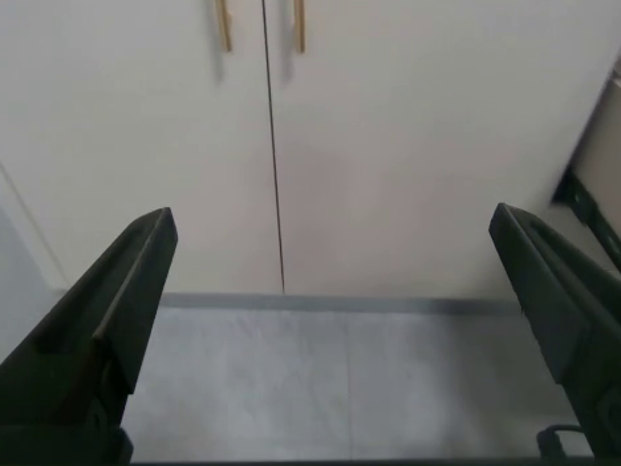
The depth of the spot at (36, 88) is 53.3 cm.
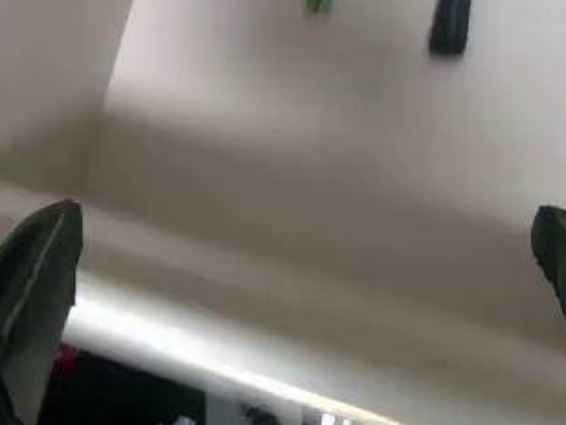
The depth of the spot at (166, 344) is 21.7 cm.
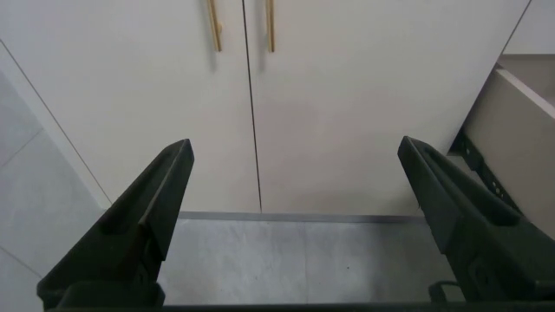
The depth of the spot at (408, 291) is 74.0 cm.
